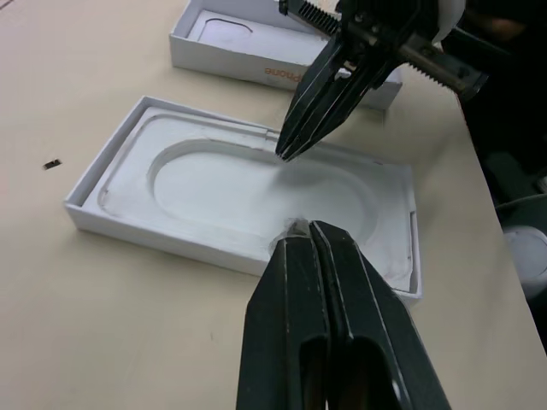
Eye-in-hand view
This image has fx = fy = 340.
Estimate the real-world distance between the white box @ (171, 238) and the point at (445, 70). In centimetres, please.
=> About 16.0 cm
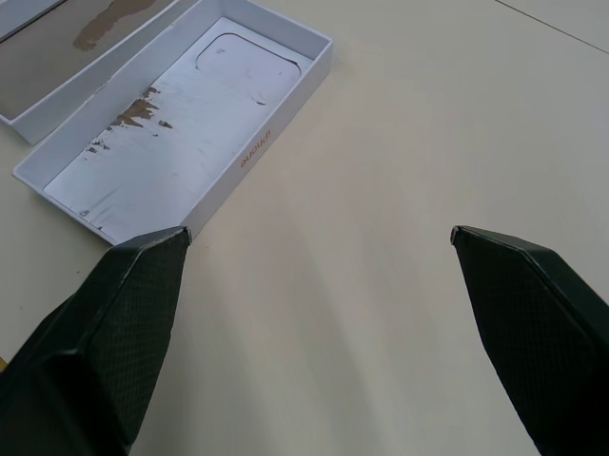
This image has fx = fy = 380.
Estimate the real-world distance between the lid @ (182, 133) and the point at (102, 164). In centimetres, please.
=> About 5.1 cm
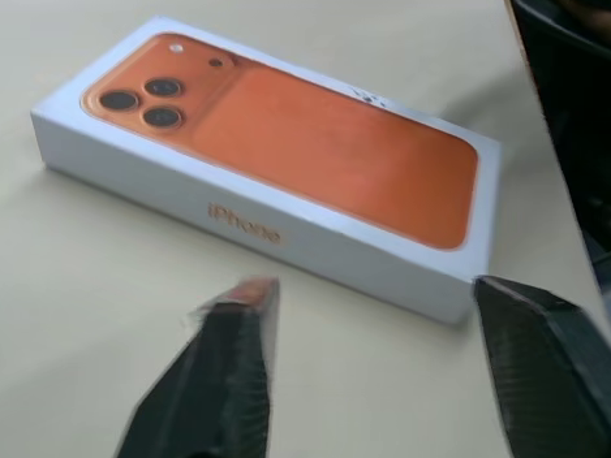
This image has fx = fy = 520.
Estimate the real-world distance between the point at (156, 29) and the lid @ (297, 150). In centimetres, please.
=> About 10.1 cm
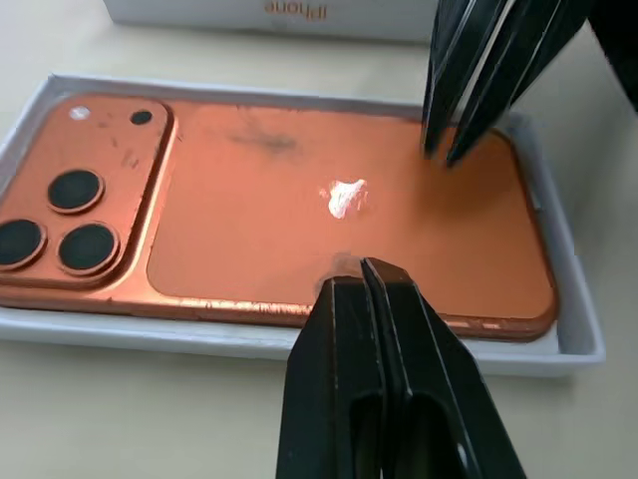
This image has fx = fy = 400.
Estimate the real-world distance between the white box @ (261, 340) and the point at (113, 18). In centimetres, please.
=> About 21.3 cm
